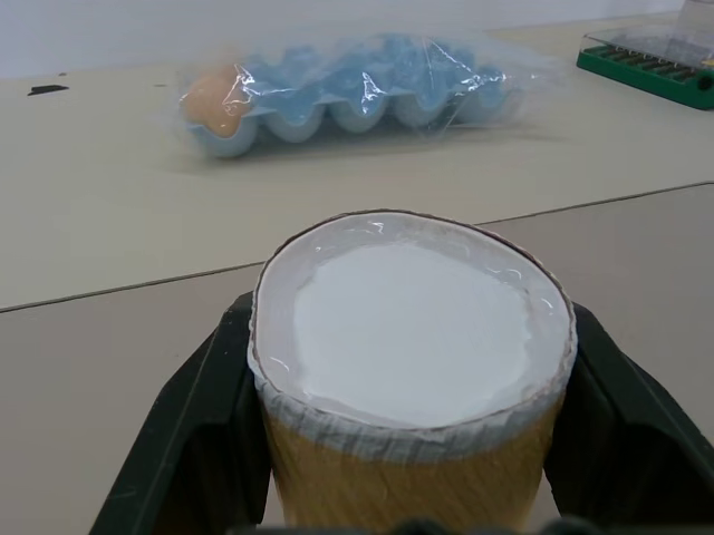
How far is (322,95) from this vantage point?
285 millimetres

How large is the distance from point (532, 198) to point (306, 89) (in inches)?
6.22

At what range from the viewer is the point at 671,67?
1.232 ft

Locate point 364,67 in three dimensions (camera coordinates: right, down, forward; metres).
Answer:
(0.005, -0.137, 0.296)

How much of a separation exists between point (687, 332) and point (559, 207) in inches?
3.78

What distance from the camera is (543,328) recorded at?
0.227 ft

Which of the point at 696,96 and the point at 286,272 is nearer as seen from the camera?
the point at 286,272

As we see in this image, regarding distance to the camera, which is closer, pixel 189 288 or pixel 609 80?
pixel 189 288

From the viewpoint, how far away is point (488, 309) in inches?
2.86

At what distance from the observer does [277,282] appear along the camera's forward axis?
0.076 m

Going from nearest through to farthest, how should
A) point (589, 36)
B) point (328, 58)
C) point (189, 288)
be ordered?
point (189, 288) < point (328, 58) < point (589, 36)

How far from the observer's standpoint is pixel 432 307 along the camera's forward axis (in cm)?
7.3

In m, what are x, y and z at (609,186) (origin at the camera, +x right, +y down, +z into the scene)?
(0.151, -0.050, 0.261)

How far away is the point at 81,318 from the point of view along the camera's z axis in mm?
188

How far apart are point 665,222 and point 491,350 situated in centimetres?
22.1

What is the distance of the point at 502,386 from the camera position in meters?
0.062

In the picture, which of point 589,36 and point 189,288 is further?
point 589,36

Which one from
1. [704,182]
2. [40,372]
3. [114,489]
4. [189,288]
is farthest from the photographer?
[704,182]

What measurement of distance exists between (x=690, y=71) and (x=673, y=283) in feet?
0.918

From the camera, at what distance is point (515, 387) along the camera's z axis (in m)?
0.061

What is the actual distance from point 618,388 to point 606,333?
1.2cm

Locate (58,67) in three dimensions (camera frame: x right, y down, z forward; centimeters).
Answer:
(-32.9, -22.4, 47.9)
